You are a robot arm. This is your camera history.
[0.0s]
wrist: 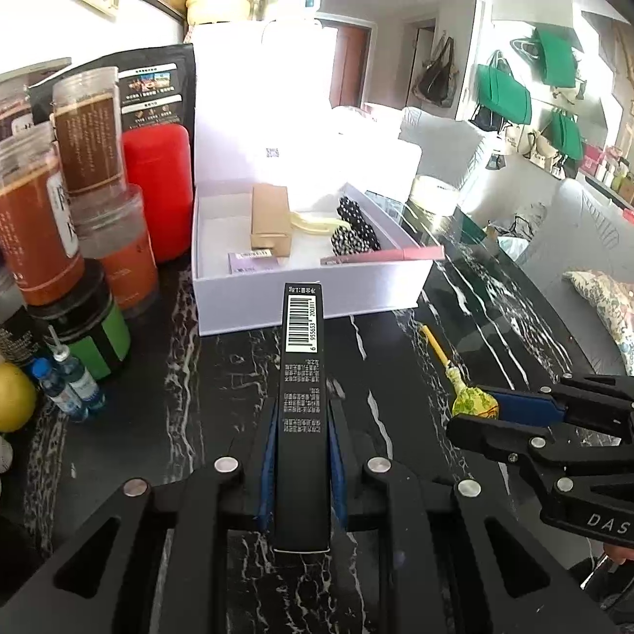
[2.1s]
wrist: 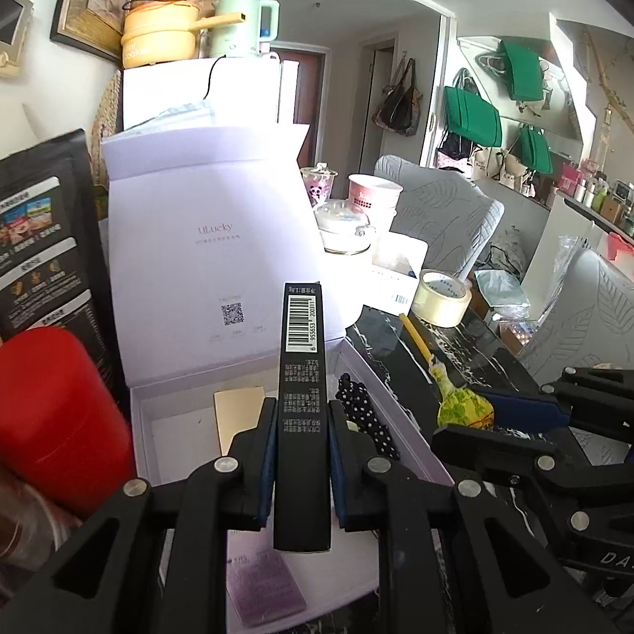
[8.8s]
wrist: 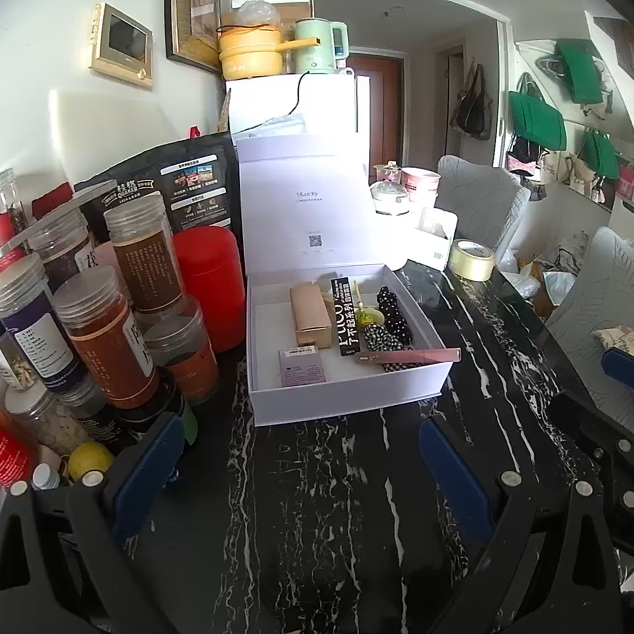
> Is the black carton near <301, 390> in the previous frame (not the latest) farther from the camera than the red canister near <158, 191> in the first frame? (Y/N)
N
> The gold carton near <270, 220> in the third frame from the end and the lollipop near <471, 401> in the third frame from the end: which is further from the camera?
the gold carton
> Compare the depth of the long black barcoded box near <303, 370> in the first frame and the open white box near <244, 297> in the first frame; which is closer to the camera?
the long black barcoded box
